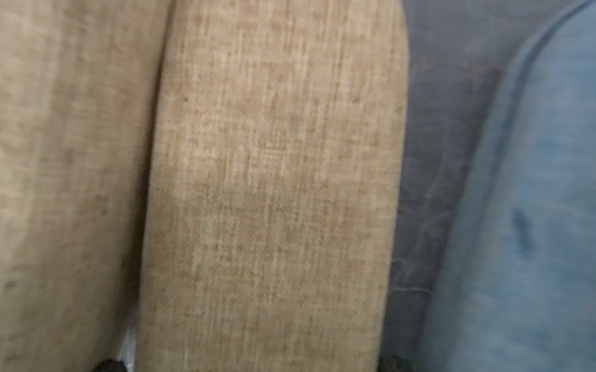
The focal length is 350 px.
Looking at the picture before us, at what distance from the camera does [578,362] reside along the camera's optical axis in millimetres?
76

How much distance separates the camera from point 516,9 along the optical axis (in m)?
0.102

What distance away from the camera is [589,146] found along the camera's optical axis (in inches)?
2.91

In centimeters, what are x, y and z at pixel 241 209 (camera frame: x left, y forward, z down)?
(1.3, 7.5, 0.5)

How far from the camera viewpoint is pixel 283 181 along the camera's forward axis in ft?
0.248

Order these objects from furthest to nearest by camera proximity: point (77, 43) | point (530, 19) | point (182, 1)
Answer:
point (530, 19) → point (182, 1) → point (77, 43)

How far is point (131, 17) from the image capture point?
6.6cm

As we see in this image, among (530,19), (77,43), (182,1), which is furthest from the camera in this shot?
(530,19)

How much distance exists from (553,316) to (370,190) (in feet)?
0.136

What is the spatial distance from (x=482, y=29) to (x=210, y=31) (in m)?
0.075

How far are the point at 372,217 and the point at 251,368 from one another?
39mm

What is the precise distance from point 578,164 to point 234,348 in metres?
0.075

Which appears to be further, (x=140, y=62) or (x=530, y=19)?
(x=530, y=19)

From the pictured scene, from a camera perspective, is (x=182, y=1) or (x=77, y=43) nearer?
(x=77, y=43)

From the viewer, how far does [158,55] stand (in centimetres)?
7.7

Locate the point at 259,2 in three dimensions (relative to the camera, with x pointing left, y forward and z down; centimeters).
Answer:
(0.9, 7.6, -3.8)

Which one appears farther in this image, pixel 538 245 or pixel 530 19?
pixel 530 19

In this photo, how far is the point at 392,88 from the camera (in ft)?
0.261

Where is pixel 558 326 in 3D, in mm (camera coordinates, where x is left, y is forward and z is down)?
(-50, 77, 25)

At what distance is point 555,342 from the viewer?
7.7cm

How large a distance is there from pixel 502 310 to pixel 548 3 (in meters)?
0.077

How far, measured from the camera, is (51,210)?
2.17 inches
